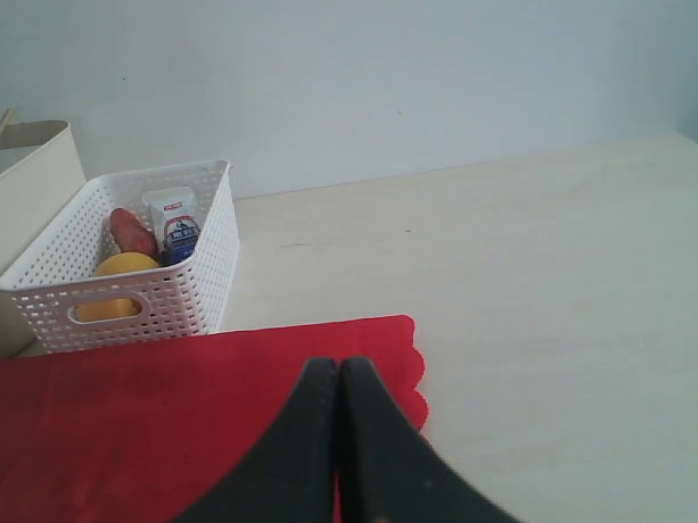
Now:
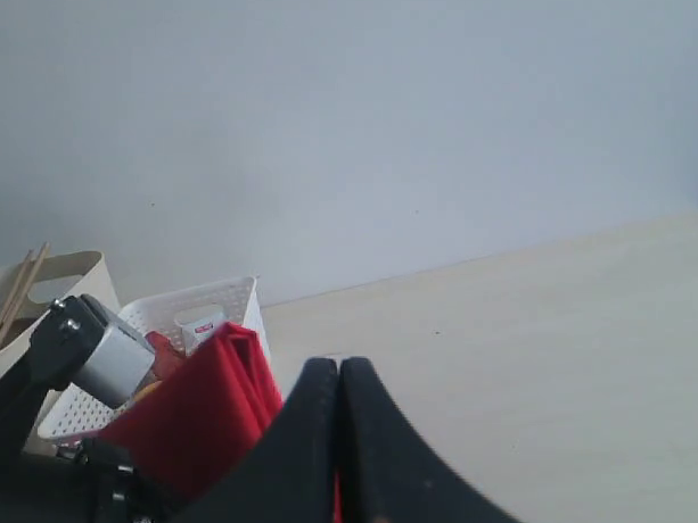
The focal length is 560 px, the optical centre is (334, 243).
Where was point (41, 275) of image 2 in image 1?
[3, 141]
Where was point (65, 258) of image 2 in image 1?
[29, 125]
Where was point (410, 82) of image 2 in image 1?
out of view
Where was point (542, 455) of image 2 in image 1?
[497, 342]
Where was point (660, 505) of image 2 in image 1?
[604, 389]
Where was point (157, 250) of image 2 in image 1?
[127, 129]
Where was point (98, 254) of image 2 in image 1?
[64, 123]
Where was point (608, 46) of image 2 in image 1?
out of view
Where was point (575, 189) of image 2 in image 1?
[560, 104]
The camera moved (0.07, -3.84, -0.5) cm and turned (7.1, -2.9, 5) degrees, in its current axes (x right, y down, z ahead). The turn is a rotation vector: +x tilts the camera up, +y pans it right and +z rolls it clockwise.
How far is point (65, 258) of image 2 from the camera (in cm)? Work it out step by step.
Same point in image 1: (29, 125)
Lens distortion: small
With the camera's turn undone = (29, 125) rotated by (-7.1, 2.9, -5) degrees = (63, 223)
Disparity in y = 223 - 258 = -35 px
Pixels from centre = 223 - 243 = -20 px
Depth = (focal length · move down - pixels from centre · move ahead) / disparity = (560 · (-3.84) - (-20) · (-0.5)) / (-35) = (-2150.4 - 10) / (-35) = -2160.4 / (-35) = 61.7 cm
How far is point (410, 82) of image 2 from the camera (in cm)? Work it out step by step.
Same point in image 1: out of view, so can't triangulate
Depth ≈ 59.6 cm
